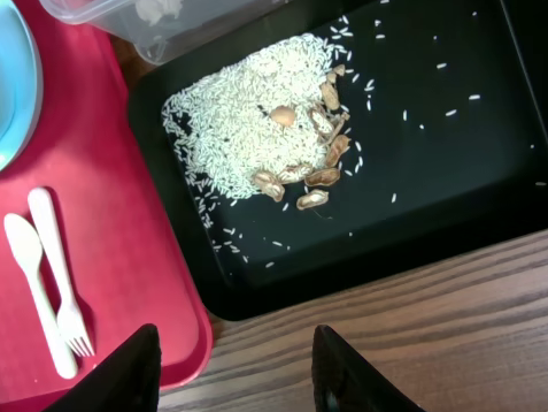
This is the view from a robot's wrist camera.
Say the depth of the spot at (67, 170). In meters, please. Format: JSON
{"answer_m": 0.304}
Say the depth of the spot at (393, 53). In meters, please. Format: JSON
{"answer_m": 0.267}
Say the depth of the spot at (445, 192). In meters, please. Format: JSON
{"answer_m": 0.278}
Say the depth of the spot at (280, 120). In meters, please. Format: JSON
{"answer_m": 0.274}
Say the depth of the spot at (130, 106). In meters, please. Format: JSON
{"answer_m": 0.254}
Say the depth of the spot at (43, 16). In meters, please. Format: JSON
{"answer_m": 0.287}
